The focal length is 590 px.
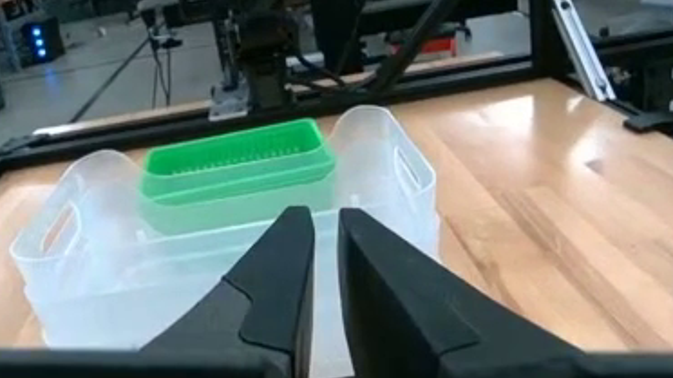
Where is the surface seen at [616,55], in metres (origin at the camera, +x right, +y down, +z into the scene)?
(0.366, -0.179, 0.805)

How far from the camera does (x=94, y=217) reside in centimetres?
35.5

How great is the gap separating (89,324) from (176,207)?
0.552 ft

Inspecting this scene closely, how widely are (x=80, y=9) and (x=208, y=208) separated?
4.583 metres

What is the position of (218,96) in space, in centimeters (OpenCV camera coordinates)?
(-17.0, -13.2, 81.9)

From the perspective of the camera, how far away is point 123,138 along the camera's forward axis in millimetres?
758

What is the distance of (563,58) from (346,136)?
0.461m

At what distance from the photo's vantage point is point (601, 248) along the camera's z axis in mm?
425

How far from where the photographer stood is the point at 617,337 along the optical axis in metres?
0.348

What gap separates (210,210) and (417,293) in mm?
370

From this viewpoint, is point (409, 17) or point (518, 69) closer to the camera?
point (518, 69)

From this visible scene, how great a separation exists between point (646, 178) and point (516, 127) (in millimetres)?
156

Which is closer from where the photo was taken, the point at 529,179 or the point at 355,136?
the point at 355,136

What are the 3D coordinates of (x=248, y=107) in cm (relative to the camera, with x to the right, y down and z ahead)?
(-11.9, -11.0, 77.4)

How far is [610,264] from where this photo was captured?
408 mm

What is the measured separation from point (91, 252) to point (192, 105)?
0.541 meters

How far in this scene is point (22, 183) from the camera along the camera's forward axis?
688 mm

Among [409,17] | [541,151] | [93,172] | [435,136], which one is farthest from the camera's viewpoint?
[409,17]

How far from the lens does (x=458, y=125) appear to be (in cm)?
66.8

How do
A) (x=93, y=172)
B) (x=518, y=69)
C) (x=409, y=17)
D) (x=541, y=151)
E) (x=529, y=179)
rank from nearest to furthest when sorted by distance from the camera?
1. (x=93, y=172)
2. (x=529, y=179)
3. (x=541, y=151)
4. (x=518, y=69)
5. (x=409, y=17)

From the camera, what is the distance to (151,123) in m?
0.800

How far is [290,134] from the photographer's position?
535 millimetres

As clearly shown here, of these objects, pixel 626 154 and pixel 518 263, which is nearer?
pixel 518 263
